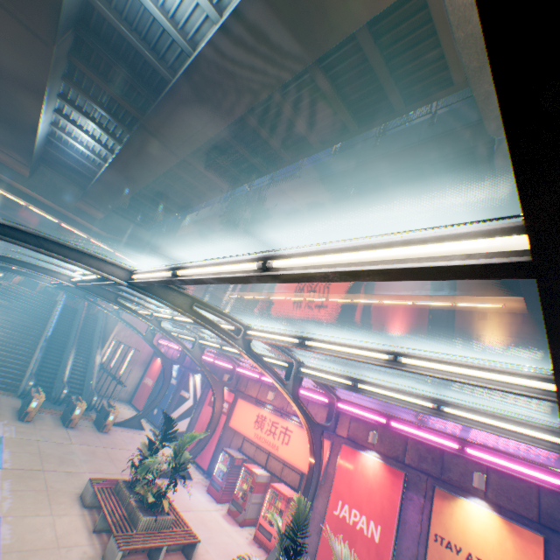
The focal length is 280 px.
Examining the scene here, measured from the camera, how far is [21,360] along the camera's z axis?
1969 cm

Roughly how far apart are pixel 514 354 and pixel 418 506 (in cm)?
2383

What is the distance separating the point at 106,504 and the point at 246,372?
27.2 feet

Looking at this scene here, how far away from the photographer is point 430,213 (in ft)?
43.7

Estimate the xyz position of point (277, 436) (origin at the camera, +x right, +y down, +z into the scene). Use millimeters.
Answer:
(-108, 7700, 13805)

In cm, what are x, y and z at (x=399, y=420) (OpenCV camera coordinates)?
(429, 505, 1006)

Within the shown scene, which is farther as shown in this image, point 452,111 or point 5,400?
point 5,400

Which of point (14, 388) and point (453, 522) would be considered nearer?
point (453, 522)

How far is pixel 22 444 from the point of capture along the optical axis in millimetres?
12062

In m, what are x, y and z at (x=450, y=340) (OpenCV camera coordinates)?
(18.23, 6.52, 30.00)

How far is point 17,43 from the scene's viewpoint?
34.2ft

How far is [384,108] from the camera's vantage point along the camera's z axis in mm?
9969

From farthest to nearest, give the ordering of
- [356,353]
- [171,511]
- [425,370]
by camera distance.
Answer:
[171,511] → [356,353] → [425,370]

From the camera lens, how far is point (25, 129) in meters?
15.7

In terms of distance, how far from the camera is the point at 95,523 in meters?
8.95

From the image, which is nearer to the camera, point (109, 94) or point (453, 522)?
point (453, 522)

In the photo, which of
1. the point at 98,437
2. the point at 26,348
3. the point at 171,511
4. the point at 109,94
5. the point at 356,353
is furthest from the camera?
the point at 26,348

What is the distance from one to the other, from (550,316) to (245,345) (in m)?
7.68

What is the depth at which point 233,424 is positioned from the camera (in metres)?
16.0

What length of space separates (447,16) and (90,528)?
52.3 ft

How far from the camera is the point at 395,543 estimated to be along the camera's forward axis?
365 inches

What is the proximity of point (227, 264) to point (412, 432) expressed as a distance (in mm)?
9580

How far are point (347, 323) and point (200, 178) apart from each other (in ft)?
99.7
